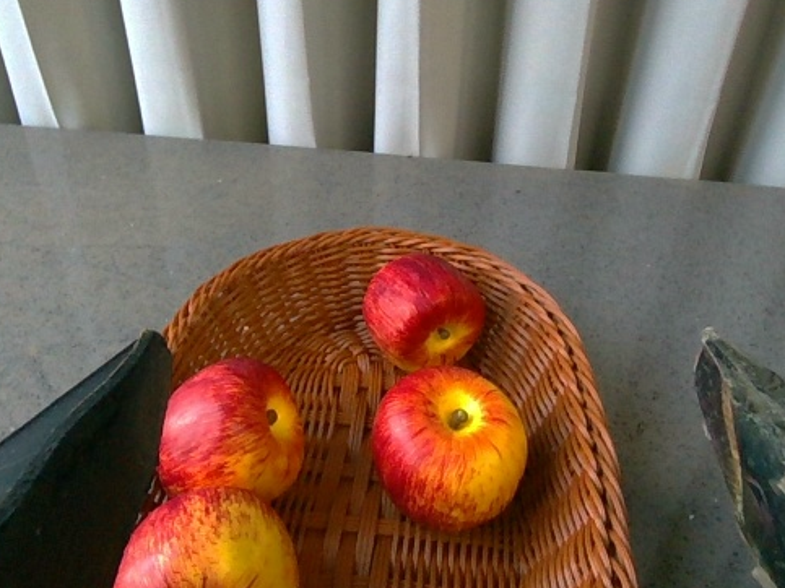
fingertips → the wicker basket at column 283, row 306 ... 337 mm
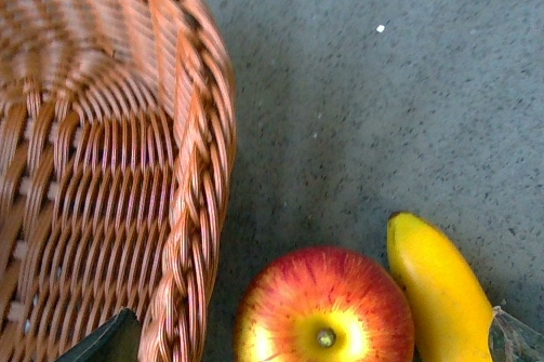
fingertips → the wicker basket at column 80, row 115 ... 193 mm
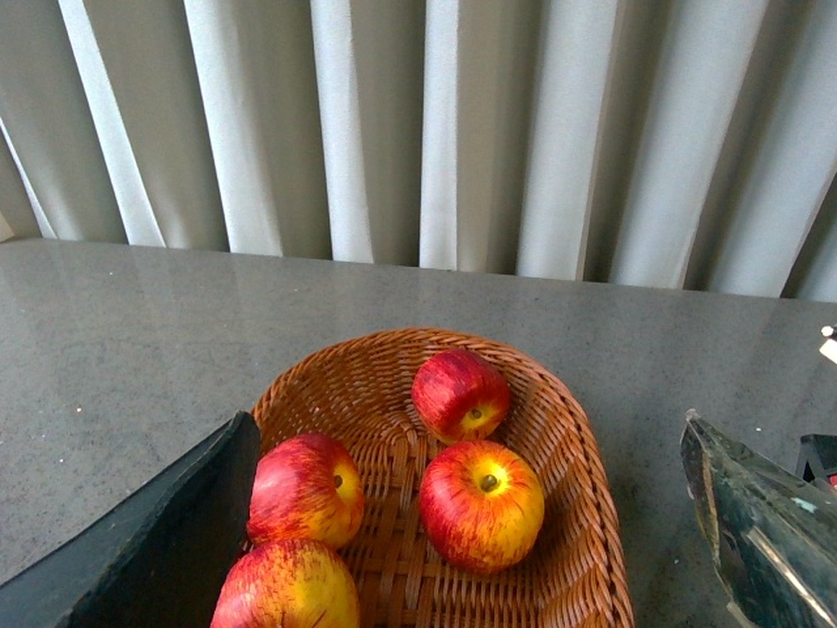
fingertips → the wicker basket at column 347, row 391 ... 336 mm
